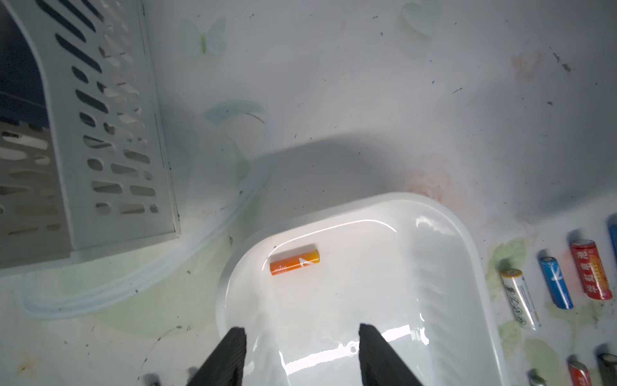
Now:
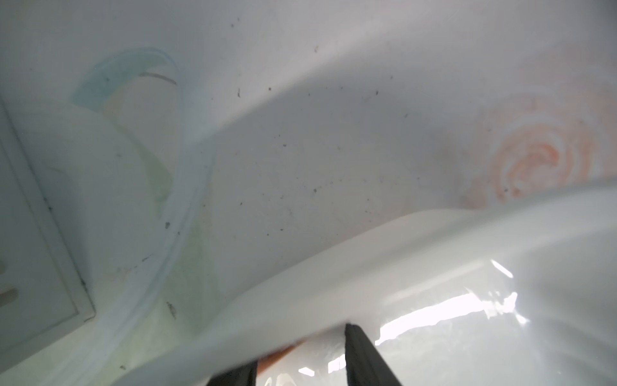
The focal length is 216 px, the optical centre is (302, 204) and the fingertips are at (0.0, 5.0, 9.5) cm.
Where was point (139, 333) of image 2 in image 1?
[206, 252]
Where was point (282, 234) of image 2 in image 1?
[303, 209]
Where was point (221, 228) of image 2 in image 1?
[270, 200]
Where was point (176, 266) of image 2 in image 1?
[240, 215]
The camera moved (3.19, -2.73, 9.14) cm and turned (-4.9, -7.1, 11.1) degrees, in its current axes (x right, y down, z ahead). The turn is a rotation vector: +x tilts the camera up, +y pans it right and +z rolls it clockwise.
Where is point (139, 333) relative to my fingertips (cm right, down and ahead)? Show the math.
Same point in image 1: (206, 252)
Lens distortion: small
Corrected for the turn = (206, 252) rotated by (4.9, 7.1, -11.1) degrees = (246, 245)
Disparity in x = 246 - 139 = 107 px
Pixels from centre = 246 - 302 = -56 px
Depth = (focal length × move right - pixels from centre × move ahead) / disparity = (216 × 3.19 - (-56) × 9.14) / 107 = (689.04 - (-511.84)) / 107 = 1200.88 / 107 = 11.2 cm
Right of the camera ≈ -8.4 cm
Down from the camera ≈ 6.2 cm
From the fingertips = (right, down, depth) - fingertips = (-8.4, 6.2, 11.2) - (0.0, 5.0, 9.5) = (-8.4, 1.2, 1.7) cm
Would the fingertips close on that exact spot? no
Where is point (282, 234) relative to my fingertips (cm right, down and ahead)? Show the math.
Same point in image 1: (303, 209)
Lens distortion: small
Corrected for the turn = (303, 209) rotated by (4.9, 7.1, -11.1) degrees = (329, 188)
Disparity in x = 329 - 282 = 47 px
Pixels from centre = 329 - 302 = 27 px
Depth = (focal length × move right - pixels from centre × move ahead) / disparity = (216 × 3.19 - 27 × 9.14) / 47 = (689.04 - 246.78) / 47 = 442.26 / 47 = 9.4 cm
Right of the camera = (x - centre x) × depth / focal length = (282 - 302) × 9.4 / 216 = -0.9 cm
Down from the camera = (y - centre y) × depth / focal length = (234 - 204) × 9.4 / 216 = 1.3 cm
From the fingertips = (right, down, depth) - fingertips = (-0.9, 1.3, 9.4) - (0.0, 5.0, 9.5) = (-0.9, -3.7, -0.1) cm
Would the fingertips close on that exact spot? no
